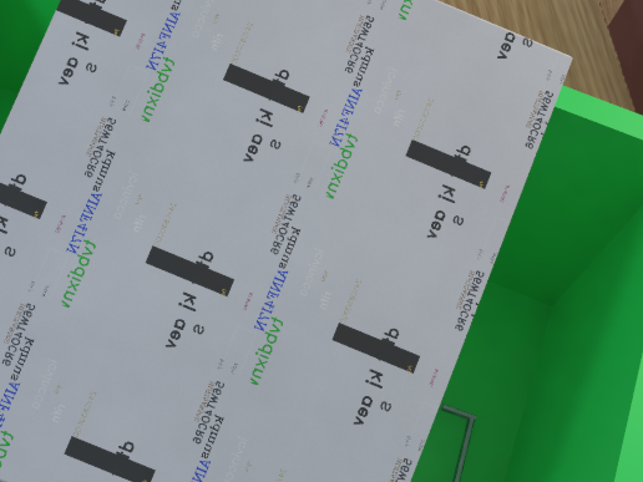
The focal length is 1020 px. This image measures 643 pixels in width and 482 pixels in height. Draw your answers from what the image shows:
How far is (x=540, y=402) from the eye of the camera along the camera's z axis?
53.8 cm

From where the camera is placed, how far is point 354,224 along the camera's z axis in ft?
1.16

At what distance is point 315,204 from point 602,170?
186 millimetres

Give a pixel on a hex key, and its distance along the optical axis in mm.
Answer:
(462, 448), 550 mm

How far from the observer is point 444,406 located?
22.01 inches

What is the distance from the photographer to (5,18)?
0.55 meters

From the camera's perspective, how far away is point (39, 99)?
344mm

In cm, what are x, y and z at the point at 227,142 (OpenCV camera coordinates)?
(-3.2, -3.4, 35.0)

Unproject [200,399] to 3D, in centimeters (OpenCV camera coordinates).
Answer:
(-4.1, 5.3, 34.3)

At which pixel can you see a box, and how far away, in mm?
[227, 244], 348 mm

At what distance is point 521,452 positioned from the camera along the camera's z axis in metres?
0.54

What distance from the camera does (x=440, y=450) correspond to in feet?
1.81

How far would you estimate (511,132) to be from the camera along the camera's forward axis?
1.187ft
